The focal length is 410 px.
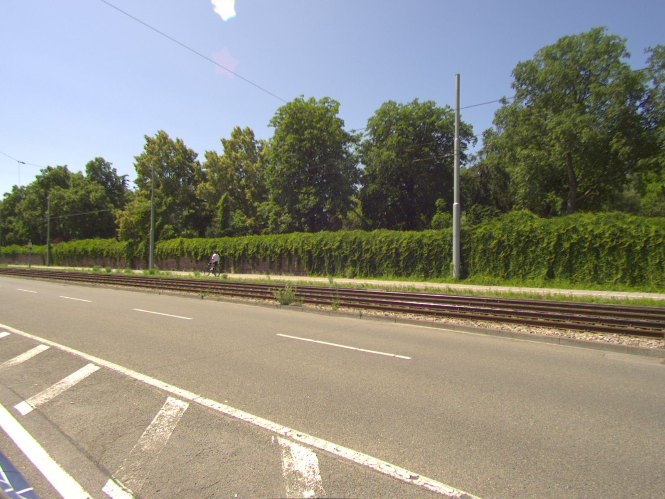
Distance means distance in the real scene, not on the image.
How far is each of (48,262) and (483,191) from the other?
6093cm

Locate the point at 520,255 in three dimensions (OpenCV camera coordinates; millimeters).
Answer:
(8753, 259, 19614)

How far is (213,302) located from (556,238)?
14845 mm

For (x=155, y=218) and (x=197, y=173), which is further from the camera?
(x=197, y=173)

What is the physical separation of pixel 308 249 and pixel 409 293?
38.1ft

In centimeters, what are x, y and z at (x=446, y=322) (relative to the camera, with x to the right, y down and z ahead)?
(256, 159, 947)

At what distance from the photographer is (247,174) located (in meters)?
43.3

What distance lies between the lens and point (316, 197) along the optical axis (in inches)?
1226

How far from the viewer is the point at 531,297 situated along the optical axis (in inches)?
583

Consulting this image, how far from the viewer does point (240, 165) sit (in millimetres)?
47691

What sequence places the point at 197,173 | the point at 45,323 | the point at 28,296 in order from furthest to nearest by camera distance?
the point at 197,173
the point at 28,296
the point at 45,323

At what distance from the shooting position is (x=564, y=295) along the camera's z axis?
14227 mm

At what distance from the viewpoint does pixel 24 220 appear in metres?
75.9

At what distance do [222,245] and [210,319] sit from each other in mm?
24944

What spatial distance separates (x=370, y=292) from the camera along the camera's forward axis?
17.7 m

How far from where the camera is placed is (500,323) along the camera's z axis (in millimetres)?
9768

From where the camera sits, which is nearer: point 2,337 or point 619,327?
point 2,337

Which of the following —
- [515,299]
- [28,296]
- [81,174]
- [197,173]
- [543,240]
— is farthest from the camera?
[81,174]

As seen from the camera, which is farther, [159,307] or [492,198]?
[492,198]

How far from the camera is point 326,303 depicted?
13.4 metres

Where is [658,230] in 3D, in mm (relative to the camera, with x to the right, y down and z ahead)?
(12658, -720, 16523)

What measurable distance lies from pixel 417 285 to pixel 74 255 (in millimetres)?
50734

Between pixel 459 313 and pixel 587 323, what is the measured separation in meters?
3.11
